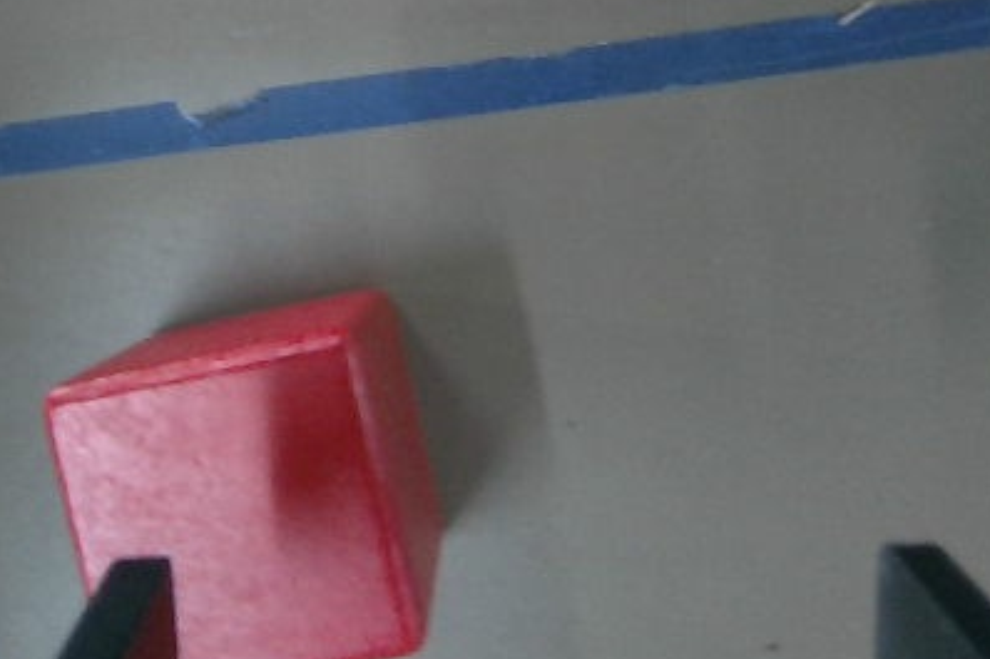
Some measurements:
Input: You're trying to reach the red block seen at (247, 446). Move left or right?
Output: left
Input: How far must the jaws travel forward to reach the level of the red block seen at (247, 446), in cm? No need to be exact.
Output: 1
